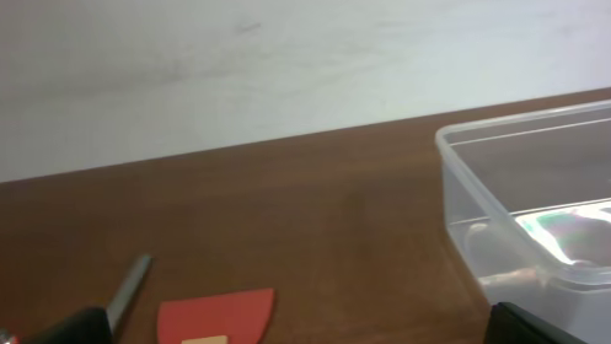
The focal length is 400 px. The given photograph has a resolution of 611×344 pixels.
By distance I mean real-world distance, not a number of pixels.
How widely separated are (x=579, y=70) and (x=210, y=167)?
569 mm

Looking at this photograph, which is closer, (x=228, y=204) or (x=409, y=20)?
(x=228, y=204)

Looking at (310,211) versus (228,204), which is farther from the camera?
(228,204)

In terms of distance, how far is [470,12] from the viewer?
22.01 inches

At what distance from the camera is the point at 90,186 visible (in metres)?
0.58

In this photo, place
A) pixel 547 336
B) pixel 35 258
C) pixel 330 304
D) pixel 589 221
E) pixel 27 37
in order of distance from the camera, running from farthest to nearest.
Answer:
pixel 27 37, pixel 35 258, pixel 589 221, pixel 330 304, pixel 547 336

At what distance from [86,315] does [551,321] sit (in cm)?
23.8

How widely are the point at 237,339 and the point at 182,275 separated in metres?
0.11

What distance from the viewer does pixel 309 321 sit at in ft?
1.00

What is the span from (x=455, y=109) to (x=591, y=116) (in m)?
0.30

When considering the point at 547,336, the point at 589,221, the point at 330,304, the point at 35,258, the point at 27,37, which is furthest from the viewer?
the point at 27,37

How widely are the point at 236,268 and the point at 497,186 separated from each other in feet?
0.81

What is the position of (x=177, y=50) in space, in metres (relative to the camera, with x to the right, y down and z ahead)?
(-0.180, -0.171, 0.565)

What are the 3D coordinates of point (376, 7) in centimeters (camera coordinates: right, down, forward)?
(9.7, -22.3, 55.1)

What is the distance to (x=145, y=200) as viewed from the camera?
513 millimetres

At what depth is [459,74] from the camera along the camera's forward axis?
60.0 cm

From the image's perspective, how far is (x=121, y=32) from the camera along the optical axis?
21.67 inches

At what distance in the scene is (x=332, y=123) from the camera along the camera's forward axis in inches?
24.77

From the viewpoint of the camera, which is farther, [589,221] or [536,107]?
[536,107]

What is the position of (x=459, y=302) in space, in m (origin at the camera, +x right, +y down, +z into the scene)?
(0.117, 0.099, 0.300)

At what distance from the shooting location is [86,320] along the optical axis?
0.276 feet

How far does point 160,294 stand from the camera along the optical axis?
356mm

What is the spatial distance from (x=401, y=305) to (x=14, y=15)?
0.61 meters
